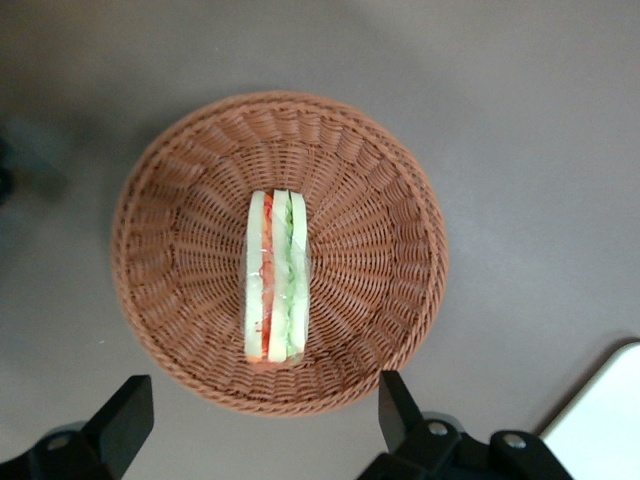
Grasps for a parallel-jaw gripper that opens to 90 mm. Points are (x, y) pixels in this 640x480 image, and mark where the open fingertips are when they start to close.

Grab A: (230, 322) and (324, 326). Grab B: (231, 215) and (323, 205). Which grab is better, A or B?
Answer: A

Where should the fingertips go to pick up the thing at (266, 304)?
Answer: [[225, 304], [329, 297]]

